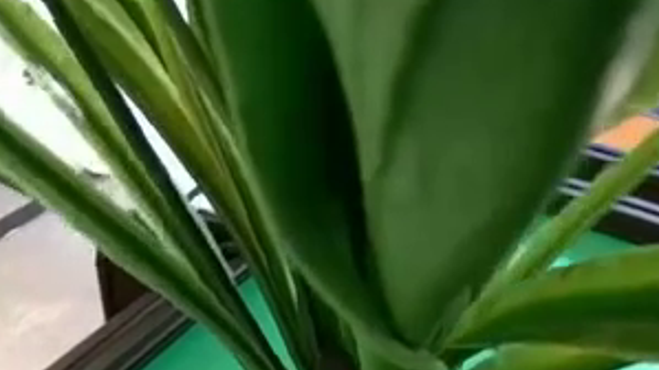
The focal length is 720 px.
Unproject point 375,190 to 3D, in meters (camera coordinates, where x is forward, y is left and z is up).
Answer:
(0.075, -0.005, -0.001)

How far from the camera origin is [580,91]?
2.34 inches

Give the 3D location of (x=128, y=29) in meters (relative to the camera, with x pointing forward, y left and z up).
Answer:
(0.110, 0.030, 0.023)

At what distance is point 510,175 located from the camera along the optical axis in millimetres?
66

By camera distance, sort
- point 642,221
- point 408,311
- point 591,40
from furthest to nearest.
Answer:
point 642,221 > point 408,311 > point 591,40

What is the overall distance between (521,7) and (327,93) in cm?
2.5

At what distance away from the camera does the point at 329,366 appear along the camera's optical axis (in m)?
0.098

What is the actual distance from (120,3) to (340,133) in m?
0.050

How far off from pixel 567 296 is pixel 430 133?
28 mm

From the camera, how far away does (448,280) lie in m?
0.077

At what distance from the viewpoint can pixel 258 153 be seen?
0.080 metres

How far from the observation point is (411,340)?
0.085 meters

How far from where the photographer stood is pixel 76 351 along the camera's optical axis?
0.848 feet

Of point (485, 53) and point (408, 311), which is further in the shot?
point (408, 311)

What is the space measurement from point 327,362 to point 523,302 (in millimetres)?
31

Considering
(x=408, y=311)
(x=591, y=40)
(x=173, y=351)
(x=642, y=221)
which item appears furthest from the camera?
(x=642, y=221)

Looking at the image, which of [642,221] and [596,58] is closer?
[596,58]

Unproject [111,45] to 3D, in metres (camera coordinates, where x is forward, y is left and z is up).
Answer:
(0.110, 0.033, 0.021)

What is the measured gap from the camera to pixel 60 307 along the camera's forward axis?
140.9 centimetres

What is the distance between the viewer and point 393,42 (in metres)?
0.064

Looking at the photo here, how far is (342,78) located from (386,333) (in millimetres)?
32

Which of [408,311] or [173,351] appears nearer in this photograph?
[408,311]

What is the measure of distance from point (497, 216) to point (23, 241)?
167.5 cm
